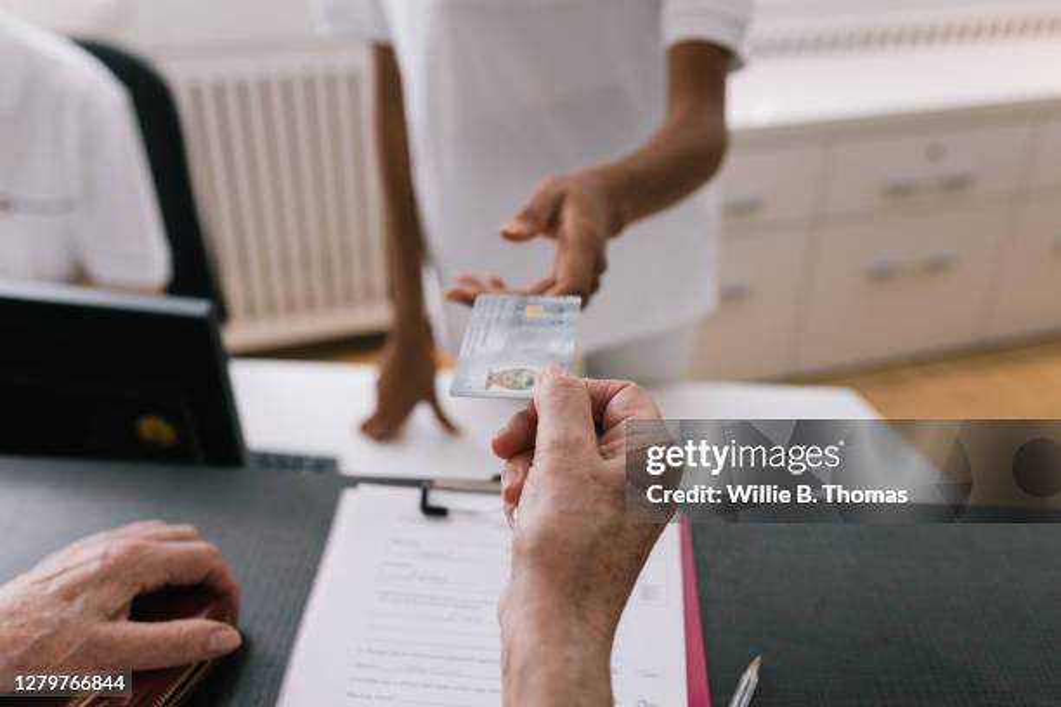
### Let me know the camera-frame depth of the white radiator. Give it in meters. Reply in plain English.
Looking through the camera, the white radiator is about 3.11 meters away.

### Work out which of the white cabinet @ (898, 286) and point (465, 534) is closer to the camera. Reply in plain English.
Between the white cabinet @ (898, 286) and point (465, 534), the one that comes first in depth is point (465, 534).

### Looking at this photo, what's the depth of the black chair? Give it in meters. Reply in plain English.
From where the picture was taken, the black chair is about 2.41 meters away.

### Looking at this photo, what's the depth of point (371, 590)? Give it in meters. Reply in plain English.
Looking through the camera, point (371, 590) is about 1.56 meters away.

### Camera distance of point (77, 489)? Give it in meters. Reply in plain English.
The range from the camera to point (77, 489) is 1.70 meters.

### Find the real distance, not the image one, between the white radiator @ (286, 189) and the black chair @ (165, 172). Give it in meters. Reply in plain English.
The straight-line distance between the white radiator @ (286, 189) and the black chair @ (165, 172) is 0.71 meters.

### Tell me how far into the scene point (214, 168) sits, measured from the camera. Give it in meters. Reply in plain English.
The distance between the lens and point (214, 168) is 3.04 meters.

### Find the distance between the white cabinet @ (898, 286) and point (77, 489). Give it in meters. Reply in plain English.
As the crow flies, the white cabinet @ (898, 286) to point (77, 489) is 1.99 meters.

